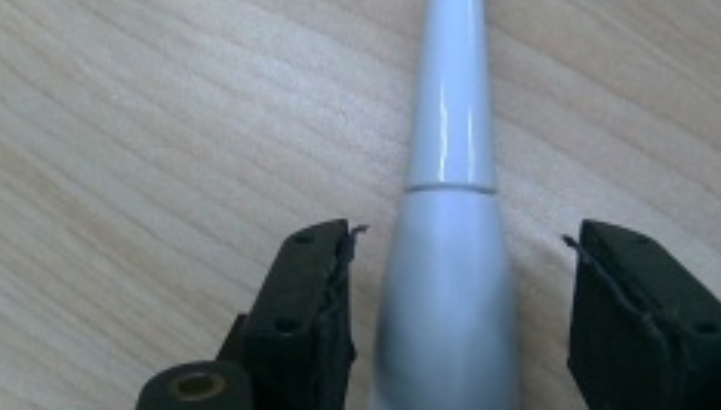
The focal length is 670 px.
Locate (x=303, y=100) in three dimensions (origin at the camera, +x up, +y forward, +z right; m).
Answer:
(0.020, 0.129, -0.011)

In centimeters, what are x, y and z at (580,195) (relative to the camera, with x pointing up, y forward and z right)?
(0.2, 12.1, 4.1)

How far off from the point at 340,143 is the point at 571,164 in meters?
0.043

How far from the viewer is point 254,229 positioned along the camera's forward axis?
0.127m

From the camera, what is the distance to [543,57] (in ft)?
0.413

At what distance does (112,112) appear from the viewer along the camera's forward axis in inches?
5.24

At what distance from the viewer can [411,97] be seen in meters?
0.127

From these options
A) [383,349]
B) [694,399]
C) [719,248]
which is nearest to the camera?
[694,399]

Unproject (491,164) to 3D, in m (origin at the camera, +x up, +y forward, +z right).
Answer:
(0.006, 0.093, 0.018)

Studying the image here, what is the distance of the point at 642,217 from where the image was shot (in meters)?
0.120

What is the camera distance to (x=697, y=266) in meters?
0.117

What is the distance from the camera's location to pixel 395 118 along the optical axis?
12.7 cm

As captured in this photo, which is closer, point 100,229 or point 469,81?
point 469,81

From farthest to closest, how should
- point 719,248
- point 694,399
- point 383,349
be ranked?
point 719,248 > point 383,349 > point 694,399

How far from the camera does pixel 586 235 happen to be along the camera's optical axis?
0.302 feet

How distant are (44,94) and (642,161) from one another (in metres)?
0.115

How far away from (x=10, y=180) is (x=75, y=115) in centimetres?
1.7

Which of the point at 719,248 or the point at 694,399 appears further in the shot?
the point at 719,248

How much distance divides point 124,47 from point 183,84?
0.014 meters

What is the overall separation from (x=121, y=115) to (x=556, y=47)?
84 mm

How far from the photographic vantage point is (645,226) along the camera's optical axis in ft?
0.392

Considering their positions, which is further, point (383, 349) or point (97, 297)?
point (97, 297)

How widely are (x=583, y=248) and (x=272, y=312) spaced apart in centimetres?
4.5
